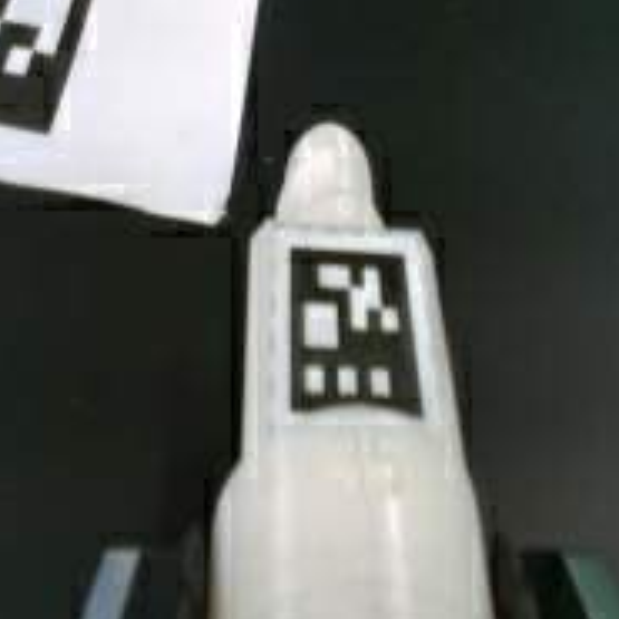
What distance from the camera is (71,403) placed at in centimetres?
11.6

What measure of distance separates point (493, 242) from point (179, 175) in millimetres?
81

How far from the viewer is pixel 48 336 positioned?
121 mm

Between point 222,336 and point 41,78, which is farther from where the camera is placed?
point 41,78

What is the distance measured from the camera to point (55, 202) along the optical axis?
0.134 metres

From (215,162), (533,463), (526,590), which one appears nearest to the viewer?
(526,590)

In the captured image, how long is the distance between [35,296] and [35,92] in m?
0.039

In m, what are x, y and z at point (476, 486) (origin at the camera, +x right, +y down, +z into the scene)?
(0.035, 0.021, 0.112)

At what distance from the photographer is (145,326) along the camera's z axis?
0.123 m

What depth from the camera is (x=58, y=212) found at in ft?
0.436

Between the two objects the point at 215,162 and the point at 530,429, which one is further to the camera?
the point at 215,162

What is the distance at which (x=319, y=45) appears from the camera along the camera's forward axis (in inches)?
6.20

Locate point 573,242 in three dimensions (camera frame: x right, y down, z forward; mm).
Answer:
(68, -10, 135)

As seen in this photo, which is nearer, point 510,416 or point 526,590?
point 526,590

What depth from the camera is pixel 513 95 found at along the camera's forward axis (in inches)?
6.00

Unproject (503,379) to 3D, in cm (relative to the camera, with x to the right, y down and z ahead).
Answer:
(4.4, 0.9, 12.1)

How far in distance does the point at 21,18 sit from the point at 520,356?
145 mm

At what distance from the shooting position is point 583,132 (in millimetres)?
148

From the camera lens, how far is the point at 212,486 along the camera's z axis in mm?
110

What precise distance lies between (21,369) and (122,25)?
0.066 meters

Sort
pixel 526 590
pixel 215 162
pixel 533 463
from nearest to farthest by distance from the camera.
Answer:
pixel 526 590, pixel 533 463, pixel 215 162

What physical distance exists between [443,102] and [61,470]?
0.365 feet

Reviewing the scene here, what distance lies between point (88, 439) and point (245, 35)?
80 mm
